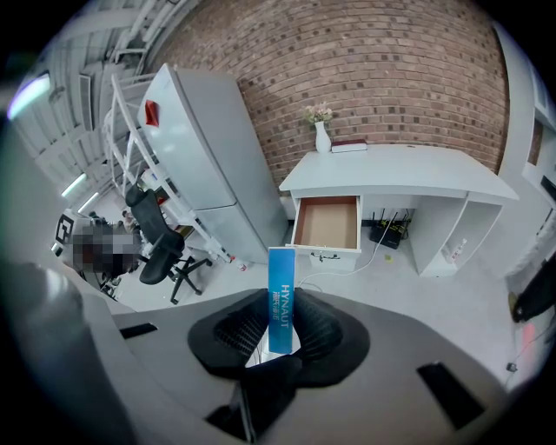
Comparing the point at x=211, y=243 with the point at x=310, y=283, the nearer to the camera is the point at x=310, y=283.
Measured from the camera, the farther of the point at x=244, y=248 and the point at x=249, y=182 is the point at x=244, y=248.
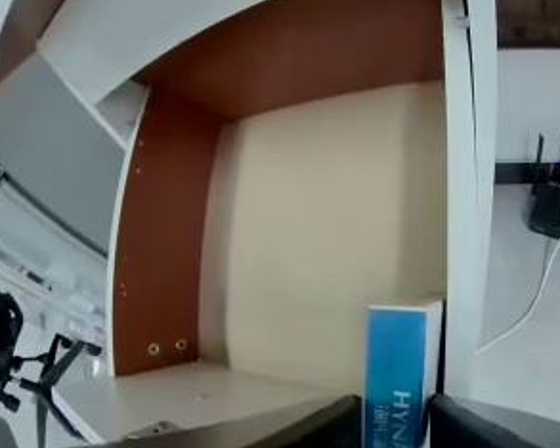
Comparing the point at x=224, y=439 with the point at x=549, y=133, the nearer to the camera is the point at x=224, y=439.
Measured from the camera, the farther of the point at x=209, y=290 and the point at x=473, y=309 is the point at x=209, y=290.
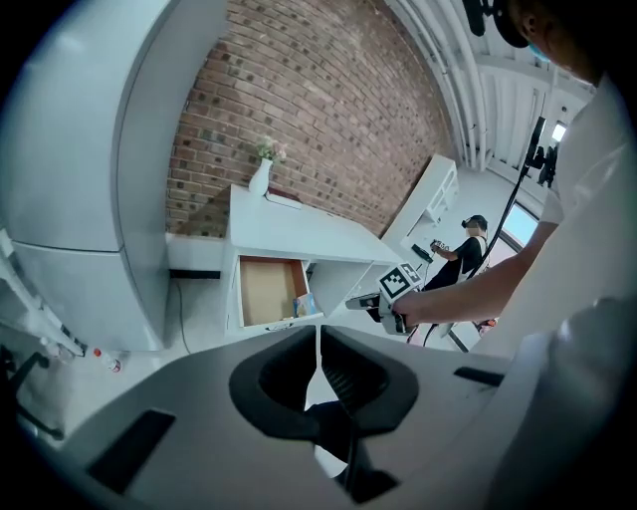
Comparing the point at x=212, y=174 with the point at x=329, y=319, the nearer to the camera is the point at x=212, y=174.
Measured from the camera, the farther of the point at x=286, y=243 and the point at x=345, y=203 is the point at x=345, y=203.
